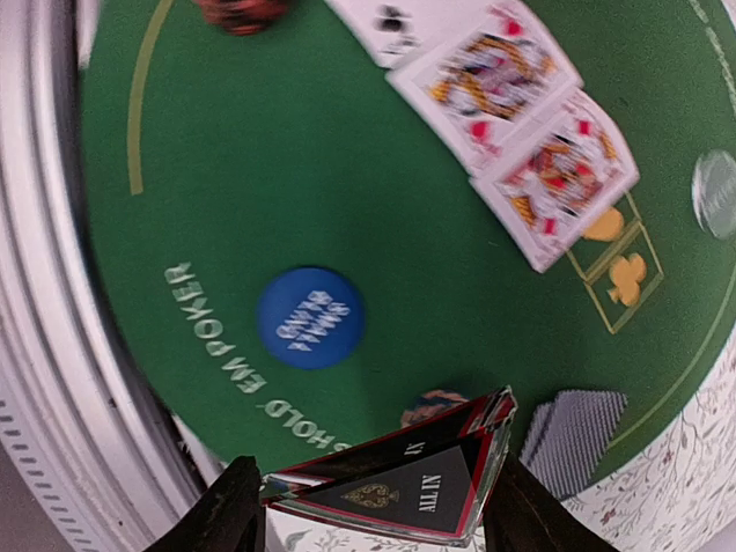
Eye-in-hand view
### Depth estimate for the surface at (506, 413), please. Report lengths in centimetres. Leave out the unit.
8

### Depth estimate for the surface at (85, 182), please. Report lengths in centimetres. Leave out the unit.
15

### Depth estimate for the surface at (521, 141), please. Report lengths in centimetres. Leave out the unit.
17

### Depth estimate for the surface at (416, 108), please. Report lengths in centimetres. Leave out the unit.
16

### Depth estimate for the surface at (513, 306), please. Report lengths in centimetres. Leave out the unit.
19

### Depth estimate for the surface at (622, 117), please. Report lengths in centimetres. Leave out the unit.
18

